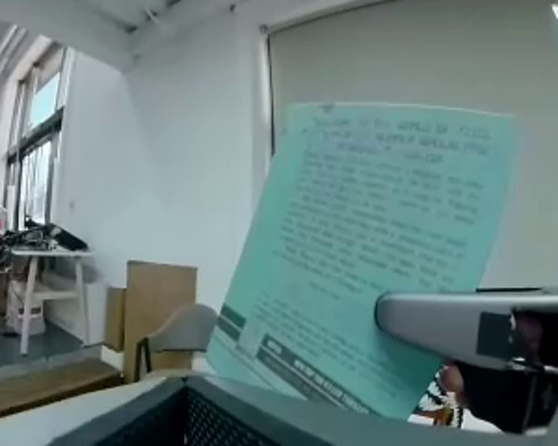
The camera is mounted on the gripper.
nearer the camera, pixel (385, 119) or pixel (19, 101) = pixel (385, 119)
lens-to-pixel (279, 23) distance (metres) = 1.7
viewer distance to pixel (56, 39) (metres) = 1.4
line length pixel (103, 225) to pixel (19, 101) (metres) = 5.7
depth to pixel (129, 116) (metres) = 2.0
